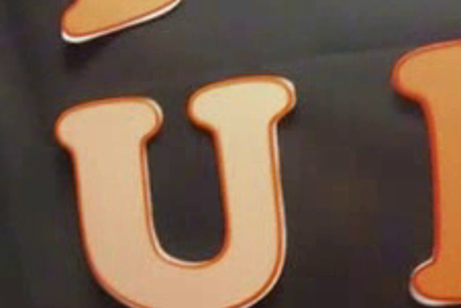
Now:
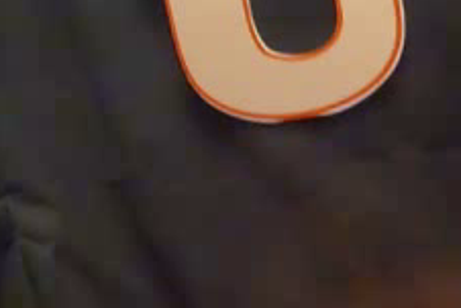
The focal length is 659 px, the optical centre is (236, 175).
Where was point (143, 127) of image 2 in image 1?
[49, 294]
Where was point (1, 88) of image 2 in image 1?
out of view
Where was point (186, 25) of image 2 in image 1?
[93, 218]
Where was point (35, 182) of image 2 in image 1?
out of view
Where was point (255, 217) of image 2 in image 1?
out of view
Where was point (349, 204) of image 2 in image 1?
out of view
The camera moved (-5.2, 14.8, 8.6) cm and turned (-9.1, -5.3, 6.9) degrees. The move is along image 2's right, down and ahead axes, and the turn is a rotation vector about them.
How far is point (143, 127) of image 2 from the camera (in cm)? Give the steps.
In image 1: (49, 294)
Lens distortion: too large to triangulate
Estimated depth ≈ 82.3 cm
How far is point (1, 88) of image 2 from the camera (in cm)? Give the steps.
In image 1: out of view, so can't triangulate
Estimated depth ≈ 82.6 cm
